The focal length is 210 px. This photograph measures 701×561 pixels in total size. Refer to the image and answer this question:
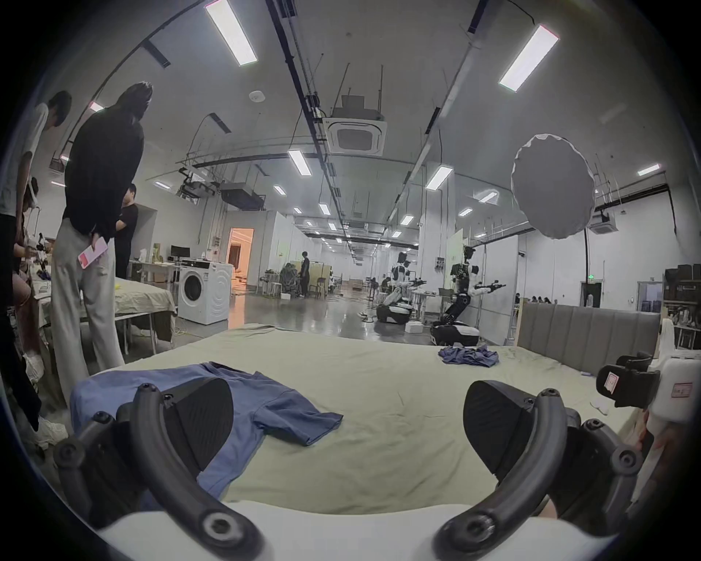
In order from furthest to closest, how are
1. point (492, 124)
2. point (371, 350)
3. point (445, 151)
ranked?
point (445, 151) → point (492, 124) → point (371, 350)

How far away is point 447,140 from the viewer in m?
4.802

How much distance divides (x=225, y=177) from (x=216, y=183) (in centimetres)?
84.1

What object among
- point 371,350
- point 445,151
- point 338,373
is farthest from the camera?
point 445,151

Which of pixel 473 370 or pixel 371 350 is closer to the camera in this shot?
pixel 473 370

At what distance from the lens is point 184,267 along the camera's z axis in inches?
89.32

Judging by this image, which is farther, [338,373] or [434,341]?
[434,341]

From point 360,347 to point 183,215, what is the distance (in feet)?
25.988

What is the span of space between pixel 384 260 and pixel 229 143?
24.237 feet

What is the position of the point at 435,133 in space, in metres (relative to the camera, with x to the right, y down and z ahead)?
(1.925, -3.357, 3.653)

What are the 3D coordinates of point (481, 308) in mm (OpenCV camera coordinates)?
(2484, 509, 3423)

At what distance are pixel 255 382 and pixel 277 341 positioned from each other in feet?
1.620

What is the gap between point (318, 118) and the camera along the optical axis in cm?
282.3

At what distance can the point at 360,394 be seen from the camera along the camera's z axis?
59.2 cm

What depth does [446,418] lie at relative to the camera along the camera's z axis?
1.494 ft

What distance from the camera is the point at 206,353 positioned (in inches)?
26.64

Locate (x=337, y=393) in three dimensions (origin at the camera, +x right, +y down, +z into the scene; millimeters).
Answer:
(-40, 345, 578)

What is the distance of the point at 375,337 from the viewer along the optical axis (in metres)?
3.160

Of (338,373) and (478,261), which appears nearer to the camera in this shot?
(338,373)

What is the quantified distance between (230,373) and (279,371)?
18.6 centimetres

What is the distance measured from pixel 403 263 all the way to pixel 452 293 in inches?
68.31

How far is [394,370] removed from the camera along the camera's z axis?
80.9 centimetres

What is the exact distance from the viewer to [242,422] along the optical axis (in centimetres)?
34.0
